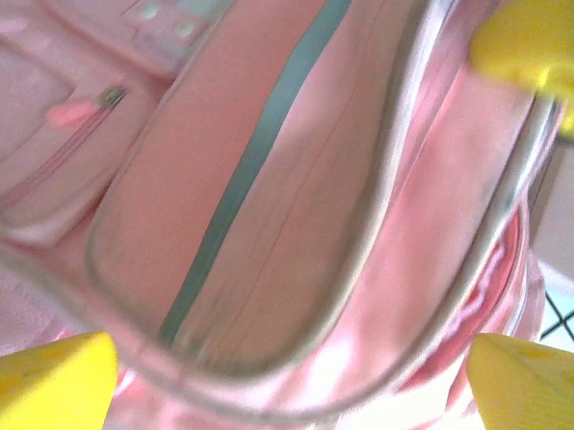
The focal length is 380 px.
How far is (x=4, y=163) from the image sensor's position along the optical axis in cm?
22.7

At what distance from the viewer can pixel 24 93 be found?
241 millimetres

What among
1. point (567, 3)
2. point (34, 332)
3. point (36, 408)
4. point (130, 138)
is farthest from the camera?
point (130, 138)

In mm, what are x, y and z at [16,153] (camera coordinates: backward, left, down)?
(-229, 164, -38)

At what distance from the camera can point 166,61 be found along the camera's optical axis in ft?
0.860

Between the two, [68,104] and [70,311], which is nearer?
[70,311]

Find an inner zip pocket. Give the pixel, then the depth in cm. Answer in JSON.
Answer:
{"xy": [46, 125], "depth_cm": 23.7}

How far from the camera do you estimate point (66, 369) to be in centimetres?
7.4

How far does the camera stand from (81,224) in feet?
0.705

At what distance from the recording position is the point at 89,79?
0.821ft

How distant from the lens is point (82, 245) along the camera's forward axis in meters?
0.207

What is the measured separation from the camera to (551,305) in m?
0.324

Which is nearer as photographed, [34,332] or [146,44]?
[34,332]

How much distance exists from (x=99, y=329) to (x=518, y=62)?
0.693 ft

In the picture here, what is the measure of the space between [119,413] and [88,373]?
160 millimetres

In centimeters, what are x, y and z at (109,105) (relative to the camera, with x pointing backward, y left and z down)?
(-24.8, 11.7, -7.2)

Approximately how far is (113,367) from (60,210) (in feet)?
0.504
